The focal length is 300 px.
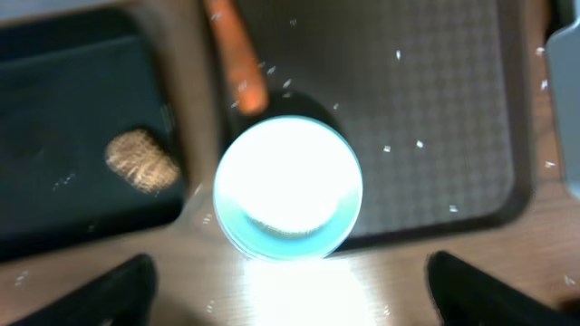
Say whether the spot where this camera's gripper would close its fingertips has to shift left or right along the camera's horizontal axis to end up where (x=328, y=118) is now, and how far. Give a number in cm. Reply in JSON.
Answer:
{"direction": "right", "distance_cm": 3.6}

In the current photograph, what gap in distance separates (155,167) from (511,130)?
0.342m

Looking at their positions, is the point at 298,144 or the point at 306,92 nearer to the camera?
the point at 298,144

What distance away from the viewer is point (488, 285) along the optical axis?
0.229 ft

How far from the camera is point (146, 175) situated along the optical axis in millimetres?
258

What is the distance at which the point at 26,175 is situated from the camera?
0.899 feet

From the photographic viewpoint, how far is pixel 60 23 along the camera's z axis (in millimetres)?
254

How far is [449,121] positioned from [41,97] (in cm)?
38.8

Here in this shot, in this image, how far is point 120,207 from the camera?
11.02 inches

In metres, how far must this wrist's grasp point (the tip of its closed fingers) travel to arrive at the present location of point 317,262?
0.212

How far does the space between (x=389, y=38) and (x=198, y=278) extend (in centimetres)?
29.9

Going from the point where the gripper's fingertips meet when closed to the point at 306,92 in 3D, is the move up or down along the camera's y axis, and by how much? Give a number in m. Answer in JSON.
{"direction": "up", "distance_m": 0.101}

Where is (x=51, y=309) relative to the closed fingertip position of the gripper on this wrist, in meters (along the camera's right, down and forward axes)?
(-0.048, -0.004, -0.036)

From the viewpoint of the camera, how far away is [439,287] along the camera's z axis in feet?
0.290

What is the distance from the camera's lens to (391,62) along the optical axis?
28.2 centimetres

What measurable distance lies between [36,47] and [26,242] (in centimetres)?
18.2

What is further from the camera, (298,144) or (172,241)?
(172,241)

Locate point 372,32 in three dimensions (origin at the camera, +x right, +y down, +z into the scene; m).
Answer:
(0.077, -0.125, 0.280)

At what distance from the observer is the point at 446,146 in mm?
290

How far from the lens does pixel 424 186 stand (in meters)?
0.292

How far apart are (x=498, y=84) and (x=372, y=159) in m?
0.146

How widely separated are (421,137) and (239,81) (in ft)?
0.595

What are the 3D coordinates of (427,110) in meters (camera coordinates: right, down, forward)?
(0.132, -0.051, 0.287)

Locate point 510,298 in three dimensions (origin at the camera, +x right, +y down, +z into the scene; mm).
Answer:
(48, 30, 64)

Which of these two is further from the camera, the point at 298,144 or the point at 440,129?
the point at 440,129
